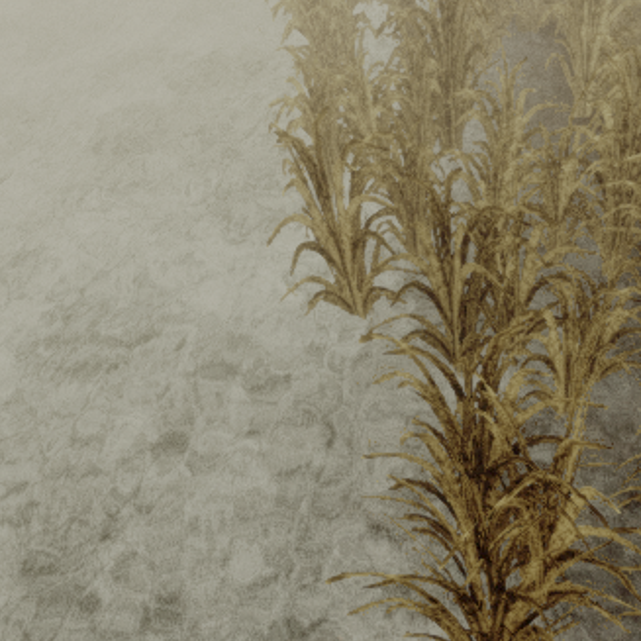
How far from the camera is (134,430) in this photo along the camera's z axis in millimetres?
4955

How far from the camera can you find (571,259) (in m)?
5.32

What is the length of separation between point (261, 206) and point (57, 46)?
294 inches

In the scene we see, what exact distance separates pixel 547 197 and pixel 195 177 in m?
4.13

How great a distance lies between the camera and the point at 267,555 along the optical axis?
416 cm

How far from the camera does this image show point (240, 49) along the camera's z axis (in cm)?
949

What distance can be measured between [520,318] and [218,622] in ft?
8.40

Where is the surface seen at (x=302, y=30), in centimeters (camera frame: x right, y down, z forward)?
(-23, -333, 696)

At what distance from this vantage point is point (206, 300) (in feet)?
19.1

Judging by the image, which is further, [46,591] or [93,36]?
[93,36]

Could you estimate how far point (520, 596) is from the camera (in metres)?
2.28

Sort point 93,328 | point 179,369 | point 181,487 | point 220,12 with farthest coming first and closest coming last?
point 220,12, point 93,328, point 179,369, point 181,487

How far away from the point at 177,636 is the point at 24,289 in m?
4.05

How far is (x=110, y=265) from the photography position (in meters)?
6.40

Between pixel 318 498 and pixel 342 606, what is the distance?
0.69 m

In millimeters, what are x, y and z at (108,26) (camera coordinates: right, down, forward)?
(-4118, -5711, 11337)

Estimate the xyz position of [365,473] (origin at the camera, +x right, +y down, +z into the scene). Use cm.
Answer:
(27, 102, 442)

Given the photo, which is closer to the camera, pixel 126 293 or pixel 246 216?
pixel 126 293

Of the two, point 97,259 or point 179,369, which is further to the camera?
point 97,259

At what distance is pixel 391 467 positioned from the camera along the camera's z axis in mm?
4418

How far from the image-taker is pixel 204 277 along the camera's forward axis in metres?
6.03

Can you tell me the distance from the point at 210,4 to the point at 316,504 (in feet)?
32.9

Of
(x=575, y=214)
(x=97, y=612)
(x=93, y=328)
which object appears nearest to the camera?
(x=97, y=612)
